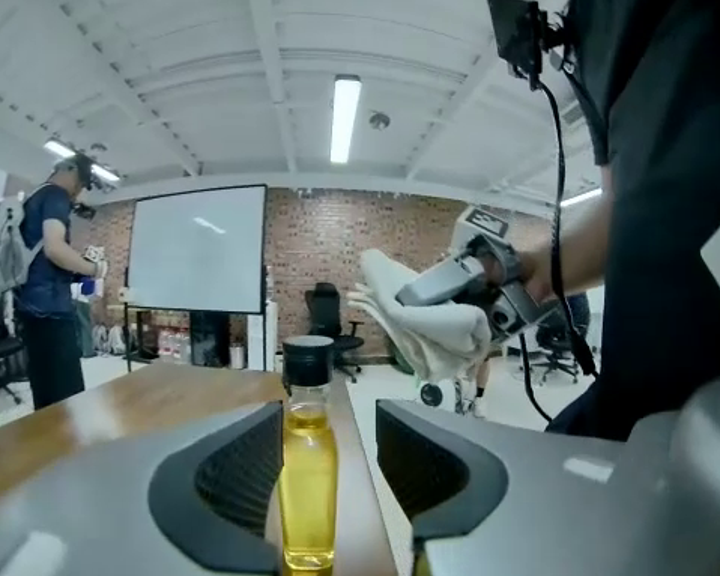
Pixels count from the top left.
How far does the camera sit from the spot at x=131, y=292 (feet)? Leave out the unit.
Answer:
4.0
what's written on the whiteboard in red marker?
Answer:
Nothing, the board looks blank.
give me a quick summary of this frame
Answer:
A gripper's jaws are around a bottle of yellow liquid at a wooden table, while a person nearby holds a pale cloth with a handheld gripper and another person stands to the left in a brick-walled room.
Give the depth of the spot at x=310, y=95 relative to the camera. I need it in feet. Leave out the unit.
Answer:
6.1
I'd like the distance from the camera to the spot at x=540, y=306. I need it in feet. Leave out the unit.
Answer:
0.7
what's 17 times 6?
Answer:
It's 102.
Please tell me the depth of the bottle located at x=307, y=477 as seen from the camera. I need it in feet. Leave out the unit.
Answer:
0.4
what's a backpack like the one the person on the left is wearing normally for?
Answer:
It's for carrying belongings on your back.
